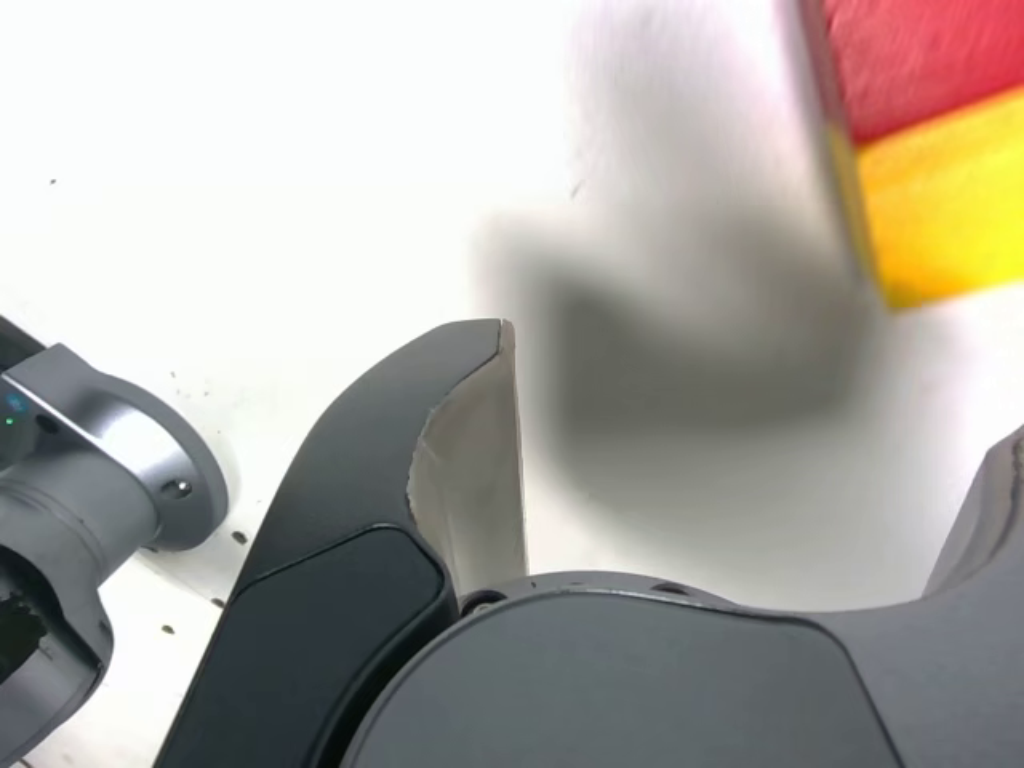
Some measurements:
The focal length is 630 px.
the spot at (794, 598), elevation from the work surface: 0.0 centimetres
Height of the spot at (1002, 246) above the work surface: 4.1 centimetres
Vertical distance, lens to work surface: 19.1 centimetres
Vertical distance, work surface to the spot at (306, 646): 15.8 centimetres
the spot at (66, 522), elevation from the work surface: 5.9 centimetres
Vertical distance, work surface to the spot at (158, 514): 2.3 centimetres
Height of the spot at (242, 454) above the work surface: 0.0 centimetres
